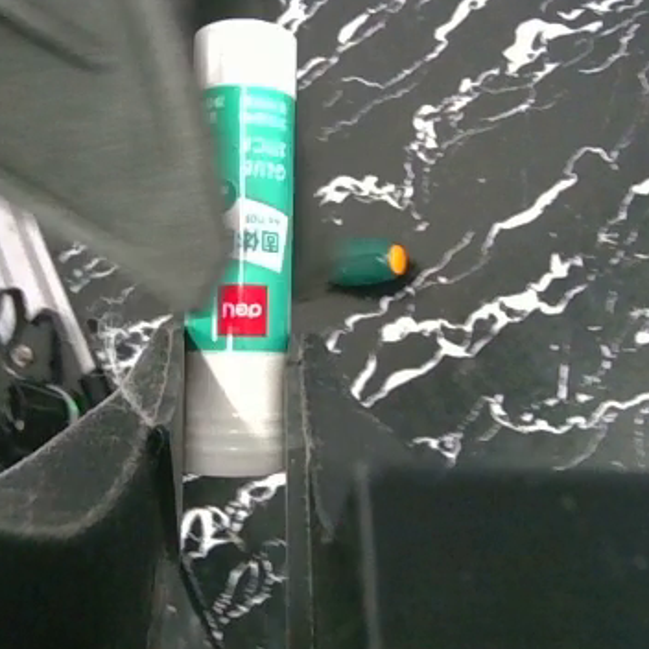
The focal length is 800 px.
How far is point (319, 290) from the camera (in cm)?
49.6
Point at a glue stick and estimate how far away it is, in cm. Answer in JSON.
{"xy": [236, 329], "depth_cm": 13.5}
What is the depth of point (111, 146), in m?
0.12
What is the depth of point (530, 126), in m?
0.47
